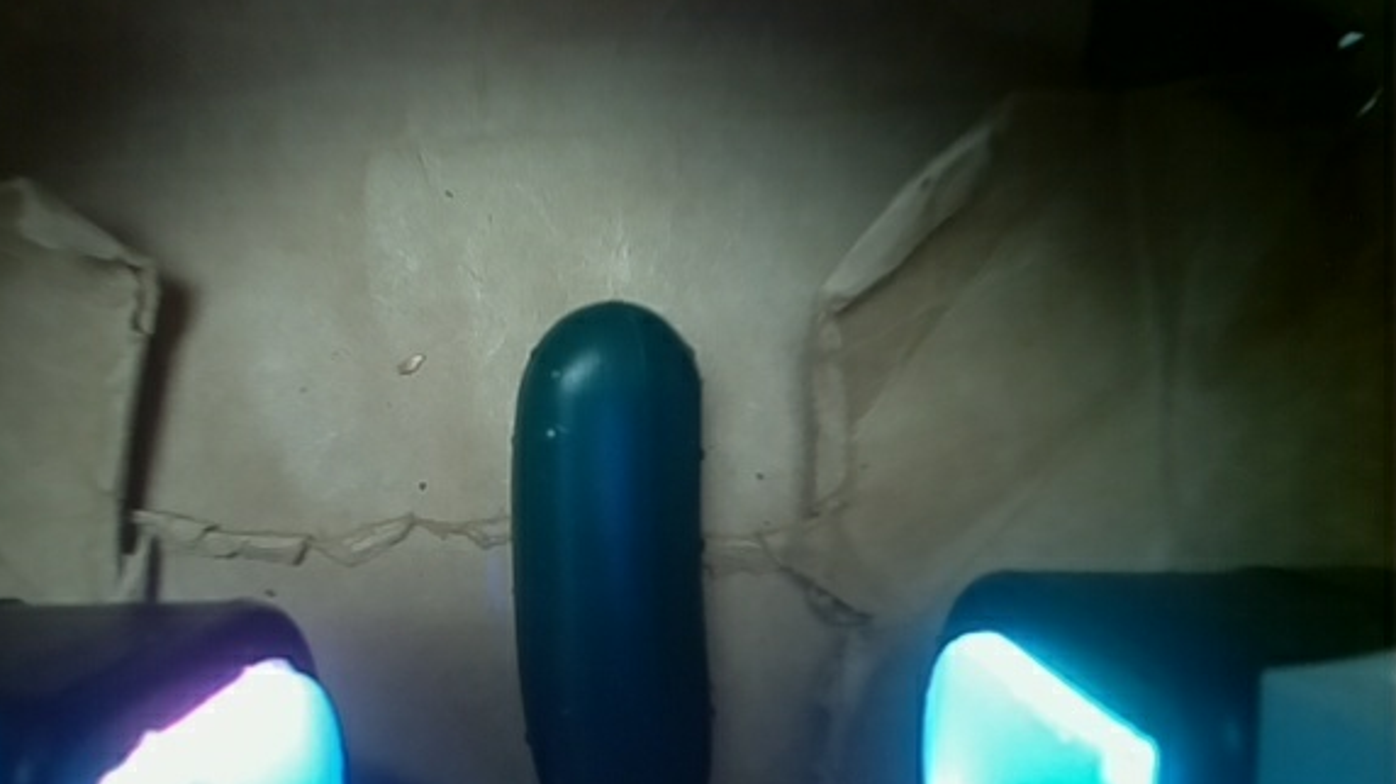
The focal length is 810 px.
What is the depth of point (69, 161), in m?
0.12
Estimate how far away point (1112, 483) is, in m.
0.11
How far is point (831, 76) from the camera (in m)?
0.12
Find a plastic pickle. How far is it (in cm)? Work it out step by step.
Position in the image: (610, 583)
Opposite edges: (512, 591), (702, 585)
Apparent span = √((702 - 512)² + (591 - 585)²) = 190 px
Real span ≈ 2.5 cm
Depth = focal length · real span / apparent span = 810 · 2.5 / 190 = 10.7 cm
